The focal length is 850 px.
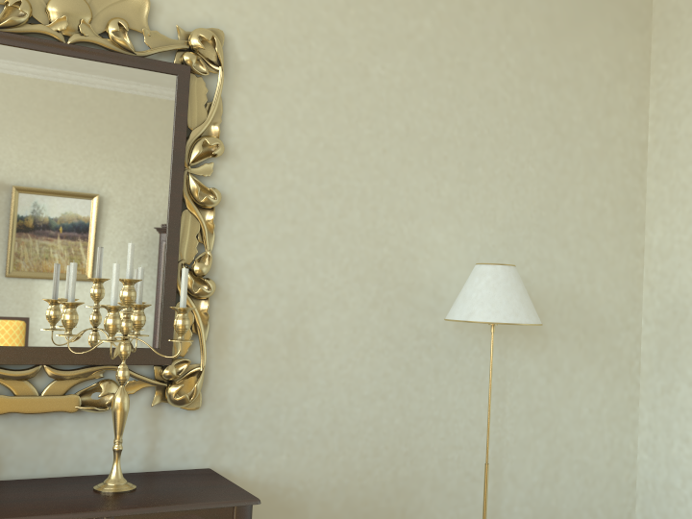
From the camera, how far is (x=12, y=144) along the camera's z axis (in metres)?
2.76

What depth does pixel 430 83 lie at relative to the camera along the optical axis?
355 cm

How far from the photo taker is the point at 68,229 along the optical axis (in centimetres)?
284

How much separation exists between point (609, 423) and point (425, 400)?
1.05 meters

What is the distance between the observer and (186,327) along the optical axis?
8.79 ft

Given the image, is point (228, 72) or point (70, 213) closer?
point (70, 213)

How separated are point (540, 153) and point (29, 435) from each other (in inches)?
94.0

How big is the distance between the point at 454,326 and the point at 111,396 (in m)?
1.42

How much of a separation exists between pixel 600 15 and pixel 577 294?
1337 mm

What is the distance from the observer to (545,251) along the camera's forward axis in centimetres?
382

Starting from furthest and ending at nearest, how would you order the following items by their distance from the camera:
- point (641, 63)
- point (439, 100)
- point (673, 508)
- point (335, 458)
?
point (641, 63) → point (673, 508) → point (439, 100) → point (335, 458)

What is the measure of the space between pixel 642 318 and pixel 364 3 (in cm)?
202

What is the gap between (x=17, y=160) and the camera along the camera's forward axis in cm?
277

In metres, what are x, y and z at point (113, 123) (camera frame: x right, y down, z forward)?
(-0.78, -0.46, 2.91)

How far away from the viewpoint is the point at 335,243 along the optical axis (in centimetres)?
334

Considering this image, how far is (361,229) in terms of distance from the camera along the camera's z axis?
11.1 ft

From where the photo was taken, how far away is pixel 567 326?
3.87 metres

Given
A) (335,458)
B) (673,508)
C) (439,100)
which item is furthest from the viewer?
(673,508)

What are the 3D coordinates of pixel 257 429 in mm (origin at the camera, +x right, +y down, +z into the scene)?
(-326, 626, 3179)

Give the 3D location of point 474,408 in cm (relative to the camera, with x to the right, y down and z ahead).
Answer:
(55, 64, 363)

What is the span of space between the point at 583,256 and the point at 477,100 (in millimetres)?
905

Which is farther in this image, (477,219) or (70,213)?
(477,219)

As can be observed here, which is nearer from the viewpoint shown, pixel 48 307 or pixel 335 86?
pixel 48 307
